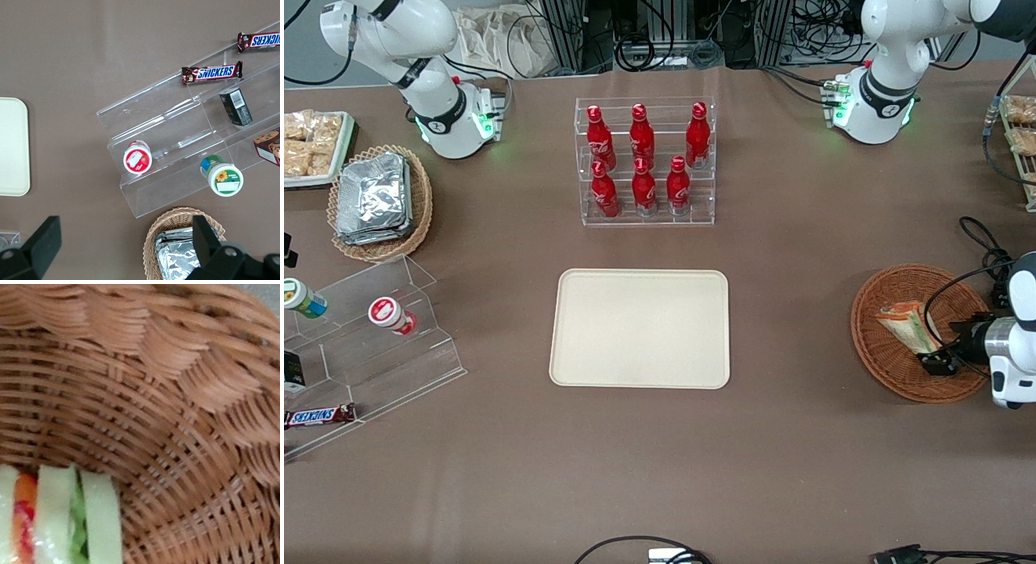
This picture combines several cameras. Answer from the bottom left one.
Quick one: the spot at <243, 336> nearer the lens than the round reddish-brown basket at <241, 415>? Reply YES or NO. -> YES
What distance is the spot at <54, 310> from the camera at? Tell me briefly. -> Close to 166 mm.
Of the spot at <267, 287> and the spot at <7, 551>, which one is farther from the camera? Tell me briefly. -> The spot at <267, 287> lies farther out.
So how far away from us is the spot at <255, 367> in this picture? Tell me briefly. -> Depth: 149 mm.
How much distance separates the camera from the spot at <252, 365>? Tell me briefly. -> Close to 149 mm.
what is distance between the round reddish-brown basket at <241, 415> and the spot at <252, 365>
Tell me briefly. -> About 35 mm, straight-line.
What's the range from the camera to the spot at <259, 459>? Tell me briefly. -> It's 194 mm away.
